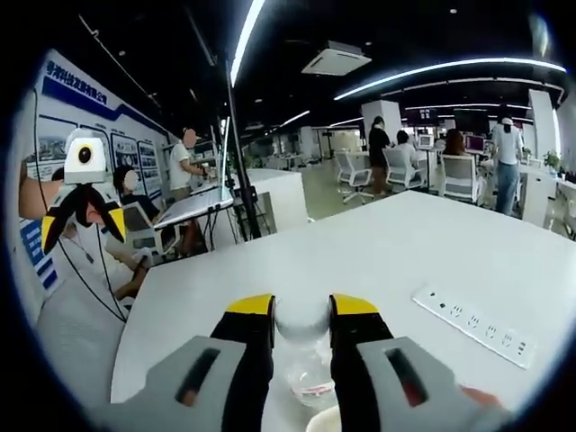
<question>Measure how far the surface at column 321, row 77 and the surface at column 343, row 268 are from each other. Use cm. No need to be exact.</question>
<answer>Around 450 cm, point to point.</answer>
<question>Measure how far the surface at column 157, row 108 and the surface at column 412, row 118 are from each other. Use cm. No need to be exact.</question>
<answer>Around 544 cm, point to point.</answer>
<question>Measure how far the surface at column 352, row 215 and the surface at column 244, row 313 are from each other. Use cm. No need to be exact.</question>
<answer>Around 65 cm, point to point.</answer>
<question>From the camera's viewpoint, is the surface at column 343, row 268 closer in than the surface at column 244, row 313?</question>
<answer>no</answer>
<question>camera to the surface at column 412, row 118 distance pls
Use cm. No need to be exact.</question>
<answer>278 cm, roughly.</answer>
<question>How far from the camera would you say the surface at column 157, row 108 is? Use cm. No need to be exact.</question>
<answer>Roughly 303 cm from the viewpoint.</answer>
<question>How far into the scene is the surface at column 352, row 215, counting from the camera? Use cm. No need to be exact.</question>
<answer>I'd say 68 cm.</answer>
